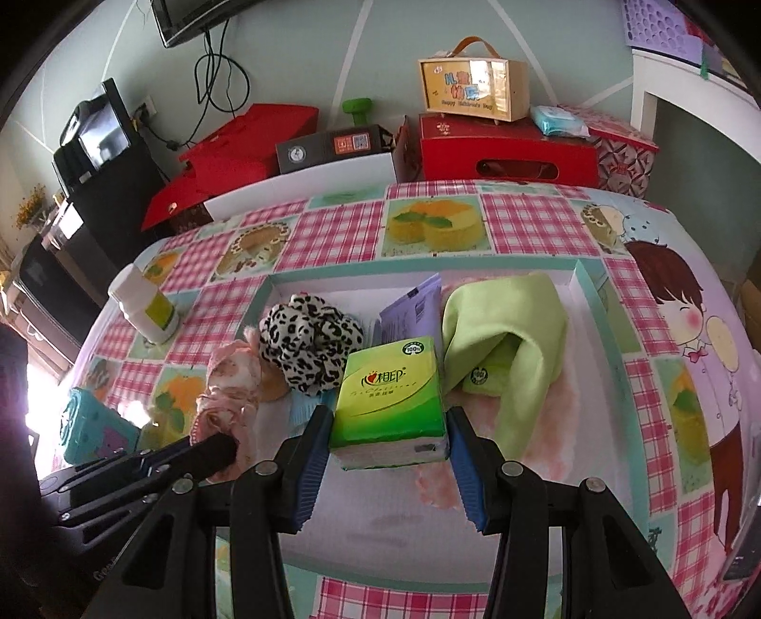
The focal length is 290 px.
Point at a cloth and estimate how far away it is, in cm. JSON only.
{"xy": [307, 338], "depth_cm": 17.7}
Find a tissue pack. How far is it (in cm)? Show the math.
Position in the image: (389, 413)
Edges: (335, 411), (441, 397)
Apparent size = √((441 − 335)² + (411 − 397)²) = 107 px
Real size ≈ 4.4 cm
Depth = focal length × real size / apparent size = 290 × 4.4 / 107 = 11.9 cm
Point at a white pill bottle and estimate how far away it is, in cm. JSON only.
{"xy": [146, 308], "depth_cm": 26.2}
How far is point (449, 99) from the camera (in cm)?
44.5
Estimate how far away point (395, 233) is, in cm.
31.7
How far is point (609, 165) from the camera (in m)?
0.393
